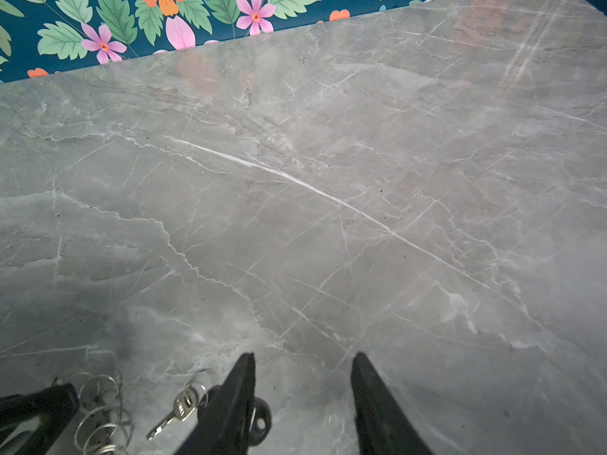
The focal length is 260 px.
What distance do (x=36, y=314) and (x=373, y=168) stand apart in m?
0.315

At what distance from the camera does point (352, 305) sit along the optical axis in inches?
7.51

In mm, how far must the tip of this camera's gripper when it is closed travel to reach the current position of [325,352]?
91

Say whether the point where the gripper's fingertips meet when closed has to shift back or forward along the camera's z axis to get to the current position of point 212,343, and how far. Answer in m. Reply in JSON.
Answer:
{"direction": "forward", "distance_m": 0.093}

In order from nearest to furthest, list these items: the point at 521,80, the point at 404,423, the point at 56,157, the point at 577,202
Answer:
1. the point at 404,423
2. the point at 577,202
3. the point at 521,80
4. the point at 56,157

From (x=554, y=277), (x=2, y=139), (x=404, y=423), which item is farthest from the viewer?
(x=2, y=139)

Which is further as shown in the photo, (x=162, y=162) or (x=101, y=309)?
(x=162, y=162)

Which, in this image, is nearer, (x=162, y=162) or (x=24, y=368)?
(x=24, y=368)

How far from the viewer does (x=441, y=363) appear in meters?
0.169

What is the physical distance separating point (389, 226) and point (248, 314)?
0.132 m

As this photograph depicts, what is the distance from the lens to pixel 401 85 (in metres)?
0.291

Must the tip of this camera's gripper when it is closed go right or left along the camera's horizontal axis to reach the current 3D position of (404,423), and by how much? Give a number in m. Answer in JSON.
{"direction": "right", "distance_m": 0.027}

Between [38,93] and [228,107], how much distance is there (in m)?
0.305

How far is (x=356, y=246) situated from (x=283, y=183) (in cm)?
9.0

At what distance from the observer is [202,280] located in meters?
0.211

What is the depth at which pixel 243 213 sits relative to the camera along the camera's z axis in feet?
0.774

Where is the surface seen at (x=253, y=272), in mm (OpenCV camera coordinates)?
(-41, 34, 210)

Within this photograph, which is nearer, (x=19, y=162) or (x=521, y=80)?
(x=521, y=80)

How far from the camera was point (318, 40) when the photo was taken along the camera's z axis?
34.9cm

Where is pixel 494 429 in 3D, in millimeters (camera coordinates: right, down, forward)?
(110, 110, 153)

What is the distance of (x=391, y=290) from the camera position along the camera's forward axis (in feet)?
0.632

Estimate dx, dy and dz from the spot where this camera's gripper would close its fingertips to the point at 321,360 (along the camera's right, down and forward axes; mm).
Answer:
(14, 37, 81)

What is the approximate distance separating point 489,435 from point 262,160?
0.257 metres

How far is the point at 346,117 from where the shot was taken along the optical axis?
276mm

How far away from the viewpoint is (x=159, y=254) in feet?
0.742

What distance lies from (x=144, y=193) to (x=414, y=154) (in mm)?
272

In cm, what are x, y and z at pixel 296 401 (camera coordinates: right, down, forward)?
(-0.4, 10.5, 16.8)
